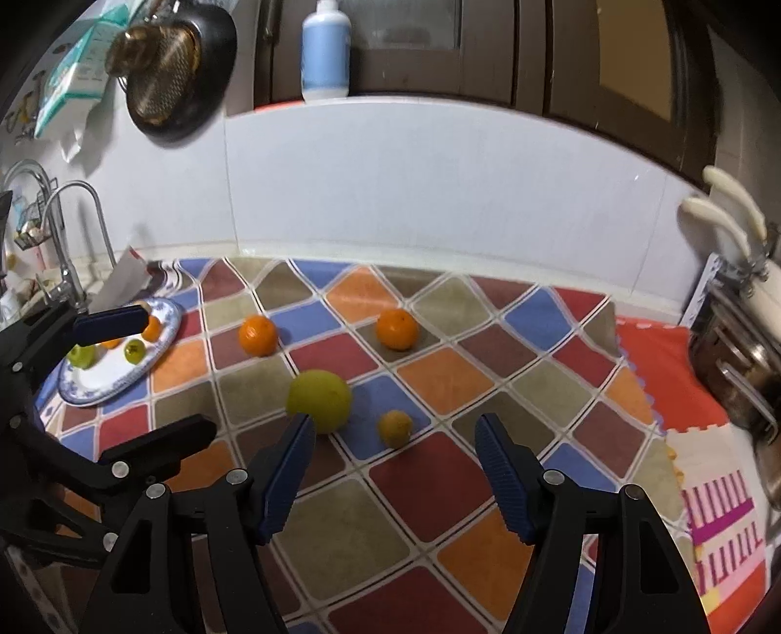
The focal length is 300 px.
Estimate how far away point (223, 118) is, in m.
0.274
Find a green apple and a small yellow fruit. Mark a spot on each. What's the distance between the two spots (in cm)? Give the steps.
Green apple: at (320, 399), depth: about 20.7 cm
Small yellow fruit: at (395, 427), depth: about 20.7 cm
Offset across the image: about 5.7 cm
Depth offset = 20.7 - 20.7 = 0.0 cm
Straight-line distance = sqrt(offset across the image^2 + depth offset^2) = sqrt(5.7^2 + 0.0^2) = 5.7 cm
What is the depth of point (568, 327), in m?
0.335
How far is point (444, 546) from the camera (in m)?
0.155
